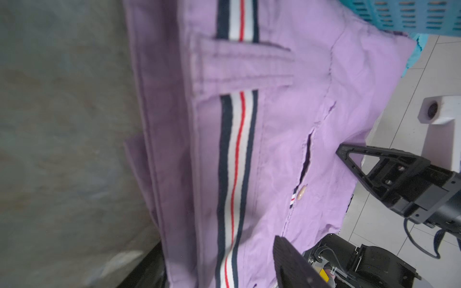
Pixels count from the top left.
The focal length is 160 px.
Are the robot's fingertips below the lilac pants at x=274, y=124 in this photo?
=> Yes
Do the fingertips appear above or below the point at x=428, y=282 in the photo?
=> Above
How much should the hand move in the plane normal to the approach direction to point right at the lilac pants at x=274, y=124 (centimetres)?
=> Right by 2.5 cm, then up by 5.9 cm
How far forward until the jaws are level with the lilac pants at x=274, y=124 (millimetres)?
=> Approximately 18 mm
